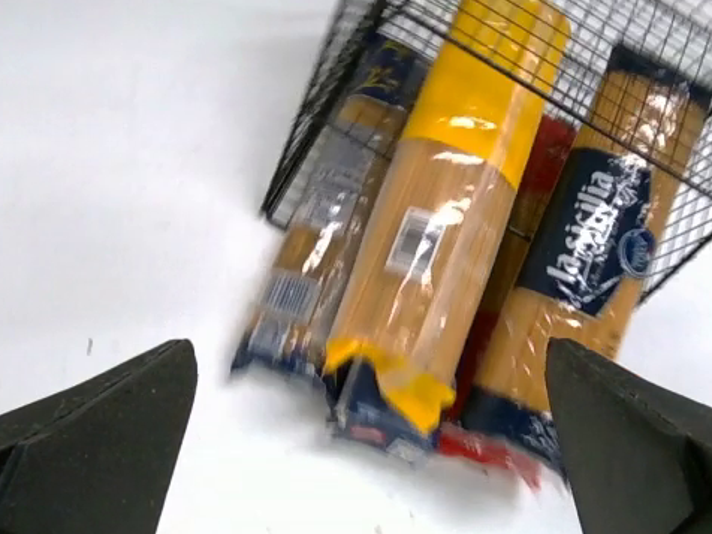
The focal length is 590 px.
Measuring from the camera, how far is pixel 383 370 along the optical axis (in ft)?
1.046

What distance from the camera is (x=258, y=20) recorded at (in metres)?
0.480

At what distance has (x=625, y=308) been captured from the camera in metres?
0.341

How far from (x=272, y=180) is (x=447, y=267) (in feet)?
0.539

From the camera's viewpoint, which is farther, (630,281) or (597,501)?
(630,281)

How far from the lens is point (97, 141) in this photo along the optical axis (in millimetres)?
422

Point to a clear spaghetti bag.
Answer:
(326, 241)

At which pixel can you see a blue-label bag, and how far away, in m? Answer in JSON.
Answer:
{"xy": [588, 264], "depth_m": 0.339}

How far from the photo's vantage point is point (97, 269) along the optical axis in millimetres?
394

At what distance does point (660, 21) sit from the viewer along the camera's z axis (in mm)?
565

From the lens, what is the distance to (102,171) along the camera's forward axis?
41.6 cm

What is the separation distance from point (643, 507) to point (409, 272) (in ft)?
0.776

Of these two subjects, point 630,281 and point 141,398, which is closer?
point 141,398

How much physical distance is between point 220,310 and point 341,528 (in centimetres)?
16.4

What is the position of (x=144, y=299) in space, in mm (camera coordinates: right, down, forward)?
(-139, 22, 394)

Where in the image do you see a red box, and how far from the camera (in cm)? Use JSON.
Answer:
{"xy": [543, 166], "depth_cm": 42.2}

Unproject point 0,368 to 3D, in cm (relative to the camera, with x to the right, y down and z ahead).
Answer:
(-21.6, 6.2, 36.4)

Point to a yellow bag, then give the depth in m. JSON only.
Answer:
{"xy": [446, 219], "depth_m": 0.330}

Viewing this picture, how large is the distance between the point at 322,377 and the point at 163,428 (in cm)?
24.1

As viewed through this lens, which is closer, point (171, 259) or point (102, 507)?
point (102, 507)

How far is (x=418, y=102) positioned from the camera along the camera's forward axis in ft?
1.190
